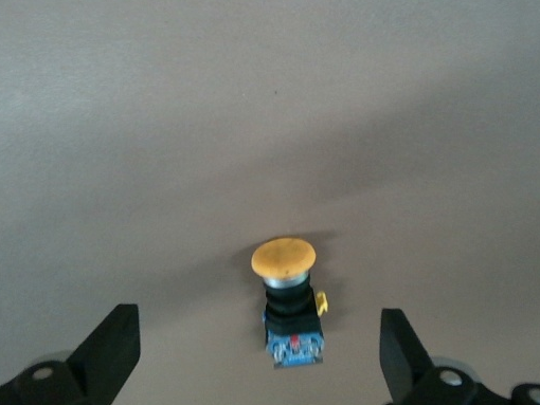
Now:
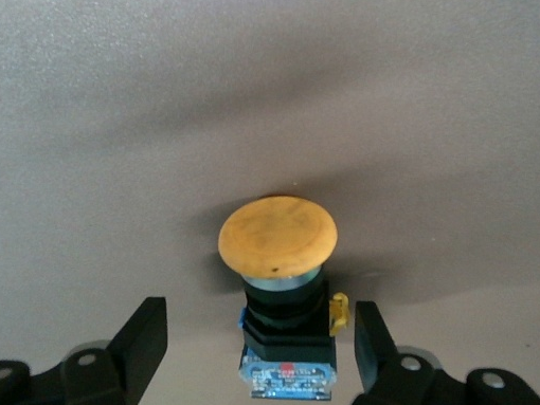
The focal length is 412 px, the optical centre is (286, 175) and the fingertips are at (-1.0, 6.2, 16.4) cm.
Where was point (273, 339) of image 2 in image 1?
[285, 321]
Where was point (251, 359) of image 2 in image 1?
[272, 337]
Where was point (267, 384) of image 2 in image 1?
[283, 355]
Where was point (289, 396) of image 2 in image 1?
[297, 363]
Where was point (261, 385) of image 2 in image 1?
[279, 357]
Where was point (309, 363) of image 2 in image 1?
[307, 334]
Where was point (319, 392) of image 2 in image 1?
[314, 357]
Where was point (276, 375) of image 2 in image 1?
[289, 348]
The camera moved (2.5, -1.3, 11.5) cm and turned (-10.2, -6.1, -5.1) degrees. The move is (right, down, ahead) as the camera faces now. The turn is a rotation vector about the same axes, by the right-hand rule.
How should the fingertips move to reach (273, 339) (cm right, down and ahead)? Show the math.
In image 1: (285, 321)
Lens distortion: small
With the camera's turn undone = (285, 321) rotated by (10.2, 6.1, 5.1) degrees = (319, 244)
Shift in y = 244 − 339 = -95 px
Pixels from centre = 244 − 175 = 69 px
Depth = (focal length × move down − pixels from centre × move ahead) ÷ shift = (412 × (-1.3) − 69 × 11.5) ÷ (-95) = (-535.6 − 793.5) ÷ (-95) = -1329.1 ÷ (-95) = 14.0 cm
Right of the camera = (x − centre x) × depth ÷ focal length = (273 − 286) × 14.0 ÷ 412 = -0.4 cm
Down from the camera = (y − centre y) × depth ÷ focal length = (339 − 175) × 14.0 ÷ 412 = 5.6 cm
Offset = (right, down, depth) − fingertips = (-0.4, 5.6, 14.0) − (-1.0, 6.2, 16.4) = (0.6, -0.6, -2.4) cm
Between the fingers? yes
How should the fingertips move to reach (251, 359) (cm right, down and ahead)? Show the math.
In image 1: (272, 337)
Lens distortion: small
With the camera's turn undone = (272, 337) rotated by (10.2, 6.1, 5.1) degrees = (305, 257)
Shift in y = 257 − 359 = -102 px
Pixels from centre = 257 − 175 = 82 px
Depth = (focal length × move down − pixels from centre × move ahead) ÷ shift = (412 × (-1.3) − 82 × 11.5) ÷ (-102) = (-535.6 − 943) ÷ (-102) = -1478.6 ÷ (-102) = 14.5 cm
Right of the camera = (x − centre x) × depth ÷ focal length = (251 − 286) × 14.5 ÷ 412 = -1.2 cm
Down from the camera = (y − centre y) × depth ÷ focal length = (359 − 175) × 14.5 ÷ 412 = 6.5 cm
Offset = (right, down, depth) − fingertips = (-1.2, 6.5, 14.5) − (-1.0, 6.2, 16.4) = (-0.2, 0.3, -1.9) cm
Between the fingers? yes
